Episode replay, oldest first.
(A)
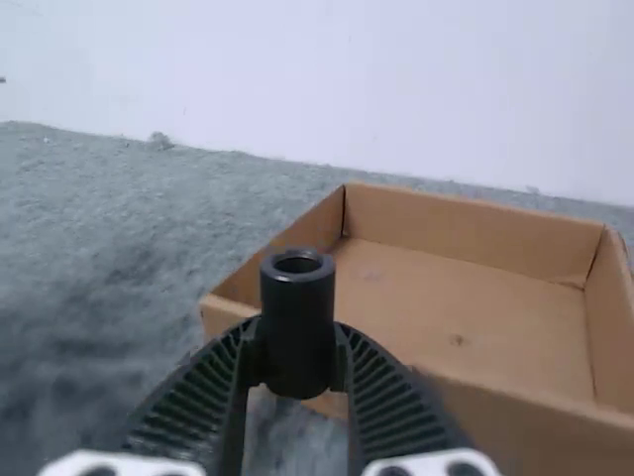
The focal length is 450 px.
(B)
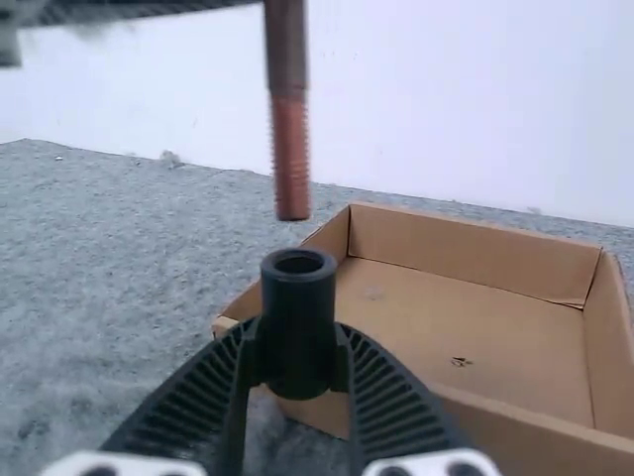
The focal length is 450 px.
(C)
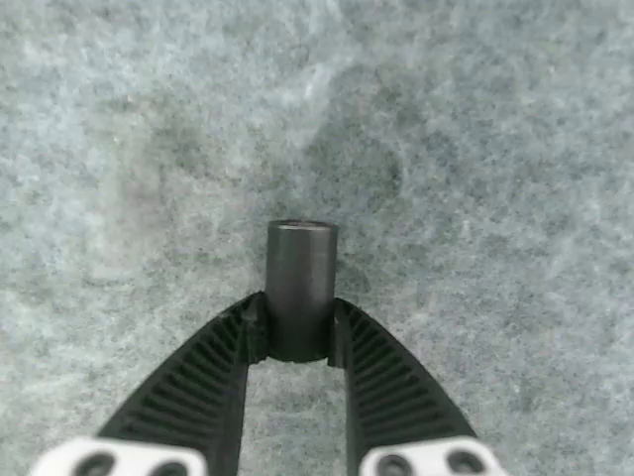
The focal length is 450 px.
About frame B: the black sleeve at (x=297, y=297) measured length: 4.2 centimetres
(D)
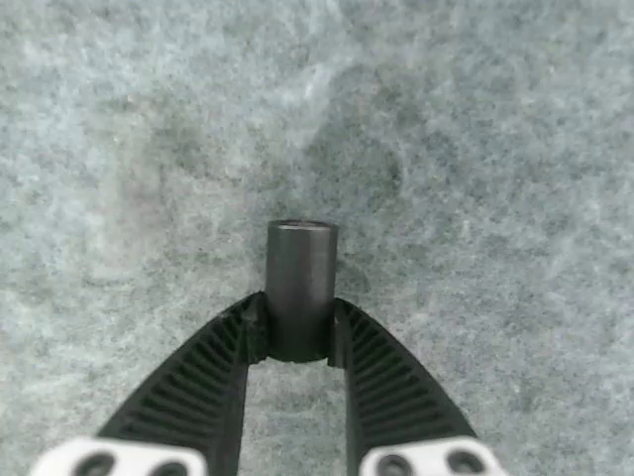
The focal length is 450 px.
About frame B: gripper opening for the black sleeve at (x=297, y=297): 2.0 centimetres
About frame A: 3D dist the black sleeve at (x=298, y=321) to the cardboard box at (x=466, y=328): 16.7 centimetres
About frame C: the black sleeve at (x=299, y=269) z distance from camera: 11.5 centimetres
